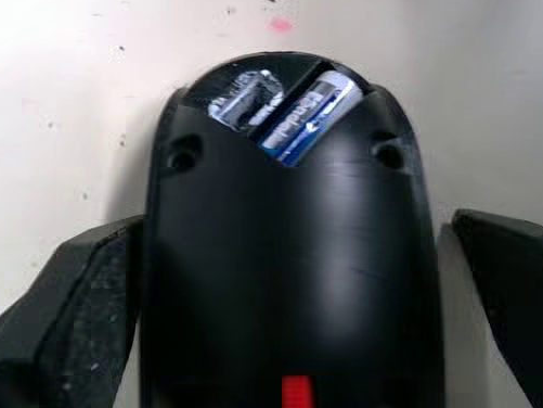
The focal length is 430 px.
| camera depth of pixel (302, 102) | 10 centimeters. |
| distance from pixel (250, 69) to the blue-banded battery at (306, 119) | 2 centimeters. |
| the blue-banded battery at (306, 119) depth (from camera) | 9 centimeters. |
